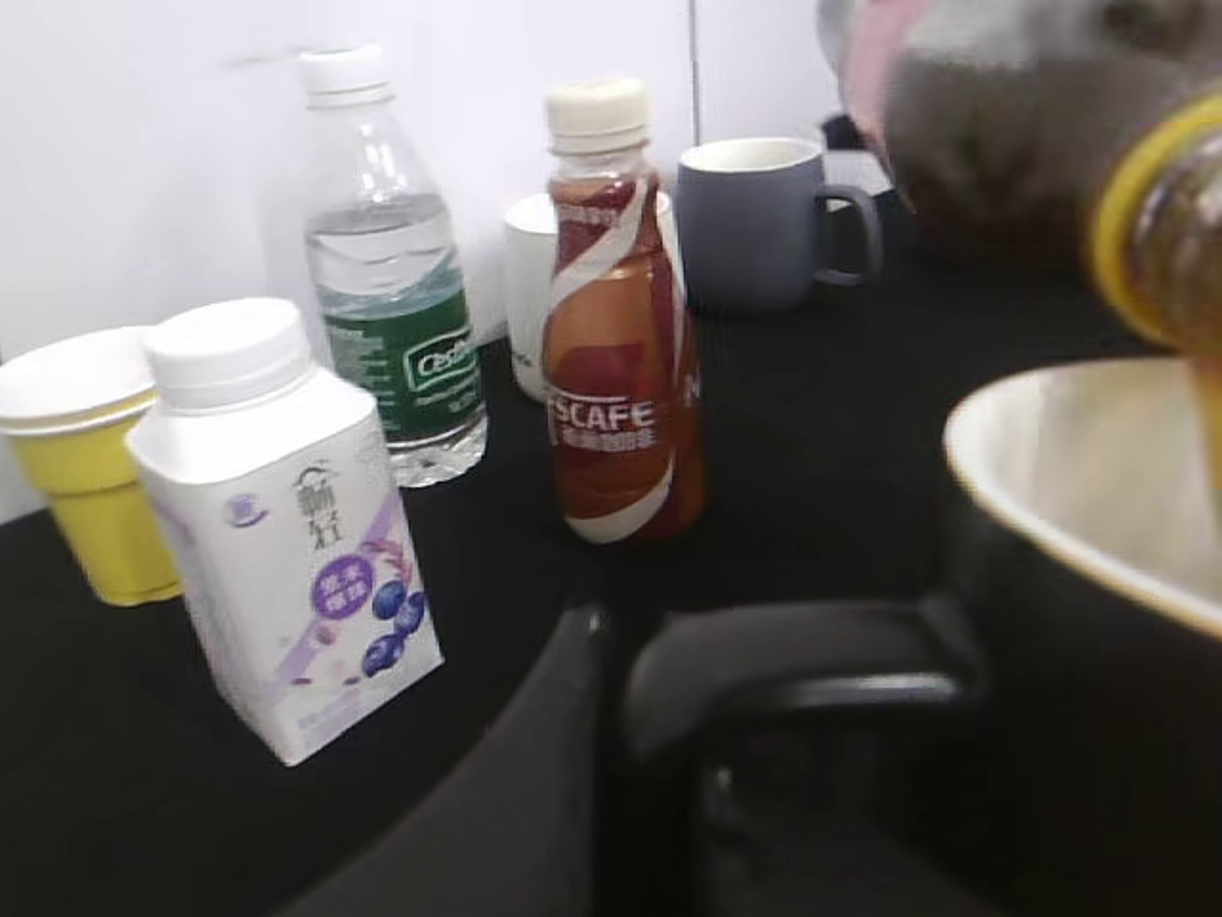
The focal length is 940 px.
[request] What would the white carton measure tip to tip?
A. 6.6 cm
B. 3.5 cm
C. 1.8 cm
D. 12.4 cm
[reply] D. 12.4 cm
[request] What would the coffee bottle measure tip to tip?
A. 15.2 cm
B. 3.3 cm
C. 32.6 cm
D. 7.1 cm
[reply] A. 15.2 cm
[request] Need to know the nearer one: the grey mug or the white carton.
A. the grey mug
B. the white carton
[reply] B. the white carton
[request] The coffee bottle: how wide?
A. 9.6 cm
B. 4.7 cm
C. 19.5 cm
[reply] B. 4.7 cm
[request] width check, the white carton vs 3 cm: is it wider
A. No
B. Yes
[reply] B. Yes
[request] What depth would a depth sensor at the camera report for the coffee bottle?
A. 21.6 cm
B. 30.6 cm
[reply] B. 30.6 cm
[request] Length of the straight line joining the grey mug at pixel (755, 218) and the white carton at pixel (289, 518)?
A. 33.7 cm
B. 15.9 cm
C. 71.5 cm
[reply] A. 33.7 cm
